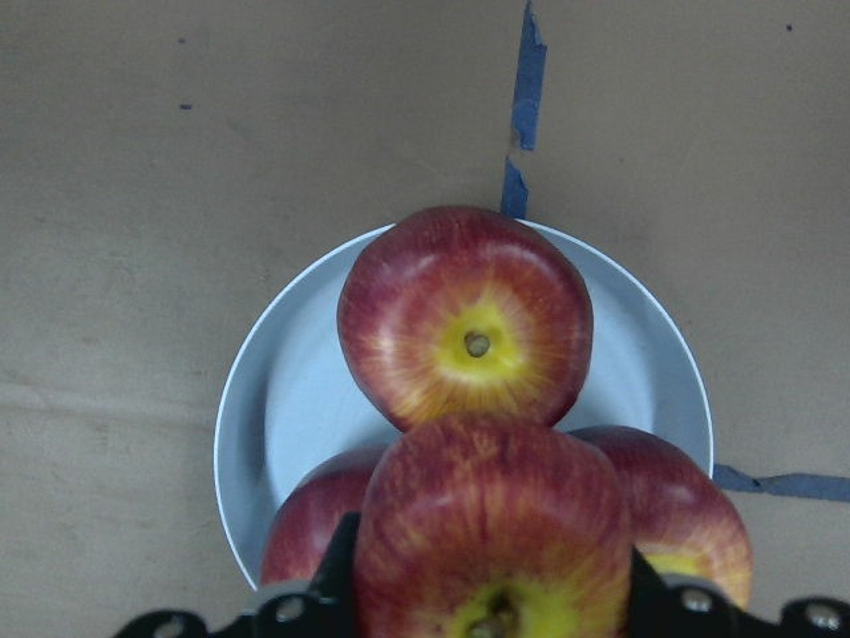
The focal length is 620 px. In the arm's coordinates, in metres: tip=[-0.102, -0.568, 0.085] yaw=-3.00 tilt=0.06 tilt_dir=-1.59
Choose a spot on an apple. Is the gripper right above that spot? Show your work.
Apple: pixel (465, 313)
Spot straight below the gripper: (473, 543)
Offset right in the image ≈ 0.000 m
Offset up in the image ≈ 0.060 m
Image right, in the arm's axes = (cos(yaw), sin(yaw)) = (cos(-3.00), sin(-3.00)) = (-0.990, -0.141)
Image up, in the arm's axes = (-sin(yaw), cos(yaw)) = (0.141, -0.990)
Move = offset right × image right + offset up × image up = 0.000 × (-0.990, -0.141) + 0.060 × (0.141, -0.990) = (0.008, -0.059) m
New position = tip + move = (-0.102, -0.568) + (0.008, -0.059) = (-0.094, -0.627) m
Length of the move = √(0.008² + (-0.059)²) = 0.060 m
Lined up (within 0.02 m)? 0.060 ≥ 0.02, so no
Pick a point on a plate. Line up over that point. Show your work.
Plate: pixel (294, 408)
Spot straight below the gripper: (473, 543)
Offset right in the image ≈ -0.063 m
Offset up in the image ≈ 0.022 m
Image right, in the arm's axes = (cos(yaw), sin(yaw)) = (cos(-3.00), sin(-3.00)) = (-0.990, -0.141)
Image up, in the arm's axes = (-sin(yaw), cos(yaw)) = (0.141, -0.990)
Move = offset right × image right + offset up × image up = -0.063 × (-0.990, -0.141) + 0.022 × (0.141, -0.990) = (0.065, -0.013) m
New position = tip + move = (-0.102, -0.568) + (0.065, -0.013) = (-0.037, -0.581) m
Length of the move = √(0.065² + (-0.013)²) = 0.066 m
Lined up before moving (within 0.02 m)? 0.066 ≥ 0.02, so no
